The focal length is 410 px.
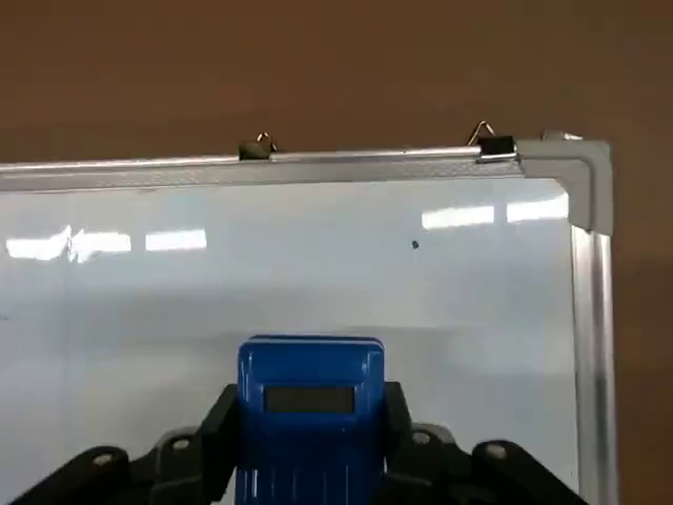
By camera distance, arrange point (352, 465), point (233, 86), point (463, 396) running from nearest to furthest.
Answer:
point (352, 465)
point (463, 396)
point (233, 86)

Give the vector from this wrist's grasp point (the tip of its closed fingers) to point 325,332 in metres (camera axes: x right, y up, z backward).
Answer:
(0.002, 0.015, -0.051)

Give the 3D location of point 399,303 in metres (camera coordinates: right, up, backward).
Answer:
(0.031, -0.025, -0.205)

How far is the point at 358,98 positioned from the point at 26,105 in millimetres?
188

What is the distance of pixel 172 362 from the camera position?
212 millimetres

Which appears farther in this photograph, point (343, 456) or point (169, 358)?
point (169, 358)

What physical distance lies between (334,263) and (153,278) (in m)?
0.096

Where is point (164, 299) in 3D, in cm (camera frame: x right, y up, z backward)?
(-9.1, -2.4, -21.3)

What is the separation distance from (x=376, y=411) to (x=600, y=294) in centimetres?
13.8

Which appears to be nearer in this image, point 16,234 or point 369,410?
point 369,410

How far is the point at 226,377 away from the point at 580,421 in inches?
7.00

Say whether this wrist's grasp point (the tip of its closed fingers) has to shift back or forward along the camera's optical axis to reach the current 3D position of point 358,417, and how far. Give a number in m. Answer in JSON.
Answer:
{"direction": "back", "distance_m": 0.027}

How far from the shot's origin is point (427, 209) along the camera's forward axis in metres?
0.204

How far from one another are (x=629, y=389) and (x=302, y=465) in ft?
0.585

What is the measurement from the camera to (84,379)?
0.706 ft

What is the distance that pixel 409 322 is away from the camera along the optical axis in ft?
0.670

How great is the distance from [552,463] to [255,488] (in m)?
0.152

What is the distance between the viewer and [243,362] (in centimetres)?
13.2

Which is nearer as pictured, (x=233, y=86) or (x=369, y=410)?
(x=369, y=410)

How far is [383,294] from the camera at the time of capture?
0.205m

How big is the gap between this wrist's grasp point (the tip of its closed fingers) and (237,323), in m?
0.072

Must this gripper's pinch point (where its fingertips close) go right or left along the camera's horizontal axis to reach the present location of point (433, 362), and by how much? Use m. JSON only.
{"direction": "right", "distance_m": 0.056}

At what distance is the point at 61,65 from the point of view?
0.752 ft

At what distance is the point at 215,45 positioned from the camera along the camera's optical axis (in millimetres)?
224

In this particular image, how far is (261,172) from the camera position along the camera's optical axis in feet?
0.682

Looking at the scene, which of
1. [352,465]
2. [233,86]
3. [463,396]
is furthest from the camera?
[233,86]

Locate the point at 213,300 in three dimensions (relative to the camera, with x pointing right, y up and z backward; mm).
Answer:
(-64, -24, -211)
